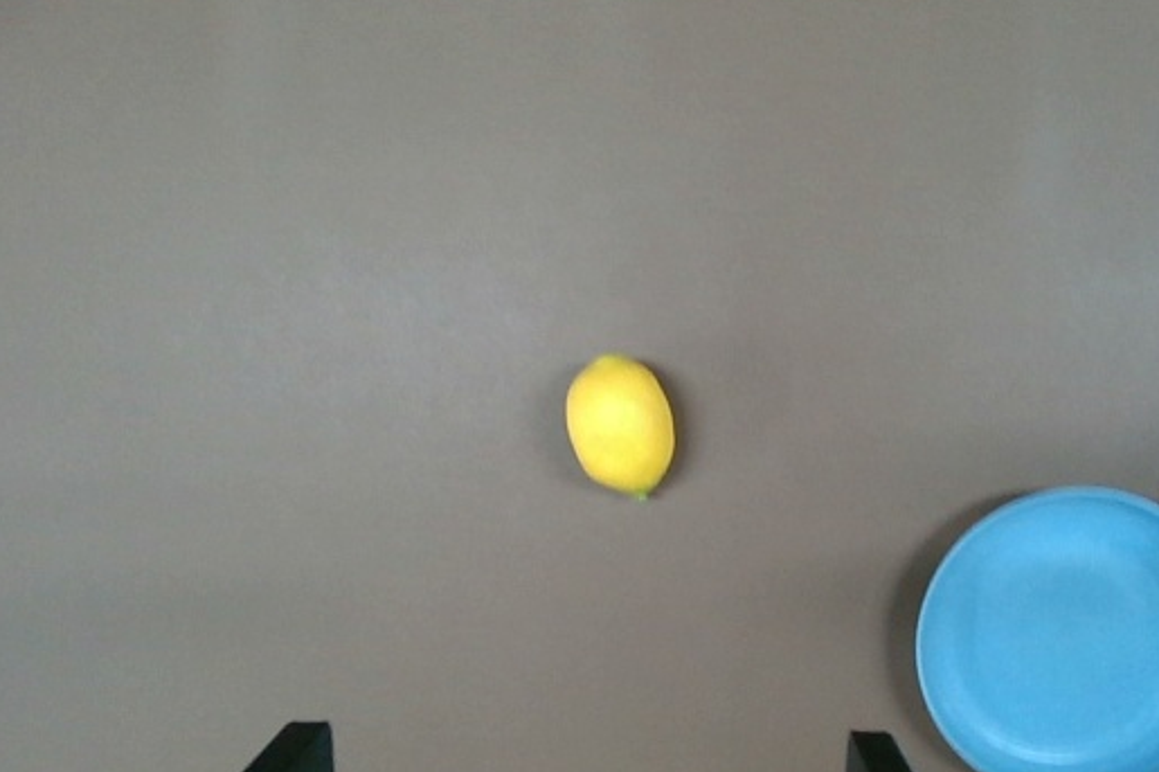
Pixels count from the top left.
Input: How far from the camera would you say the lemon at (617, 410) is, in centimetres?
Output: 52
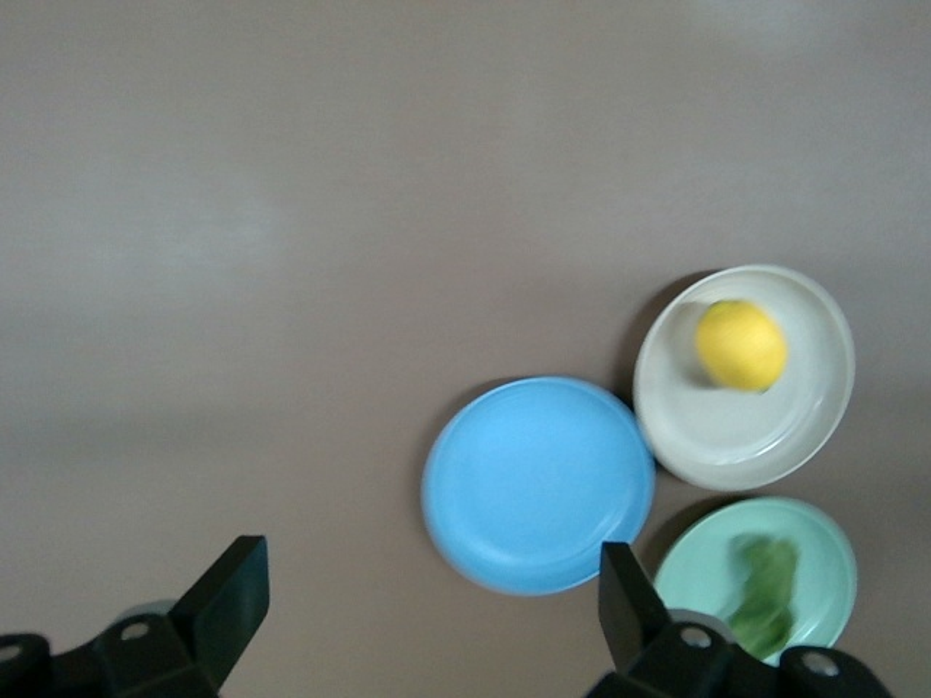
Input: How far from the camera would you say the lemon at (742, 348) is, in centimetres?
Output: 42
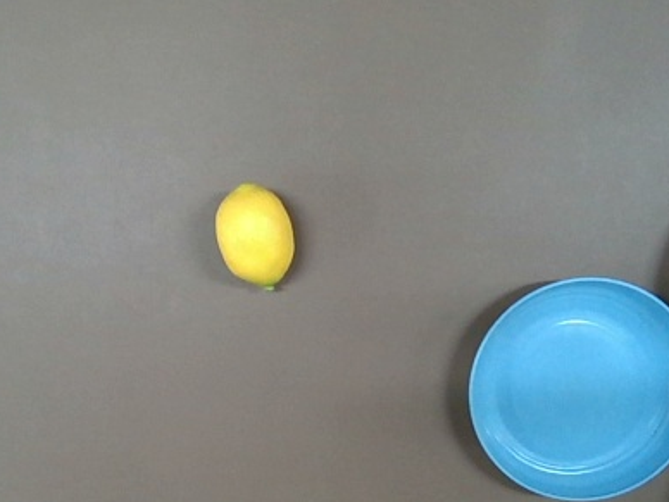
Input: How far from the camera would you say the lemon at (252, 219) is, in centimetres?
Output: 55
